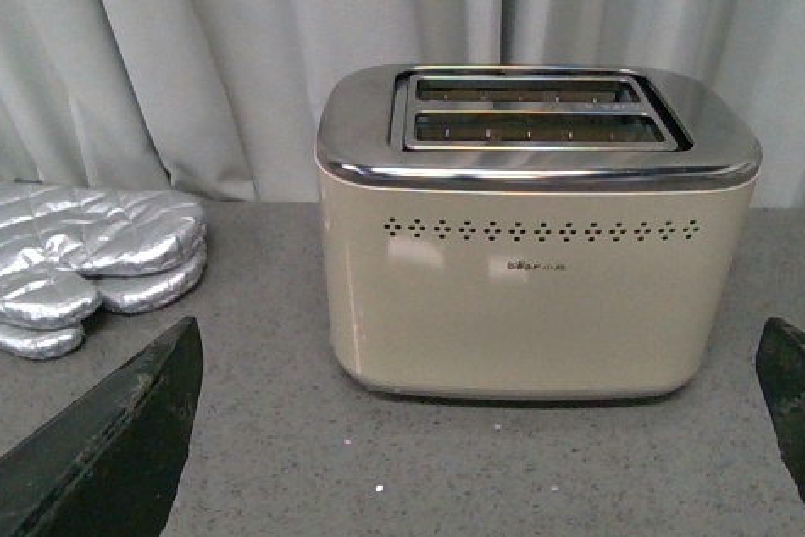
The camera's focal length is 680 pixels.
Is the toaster located at the right of the gripper, in this picture? Return a boolean. True
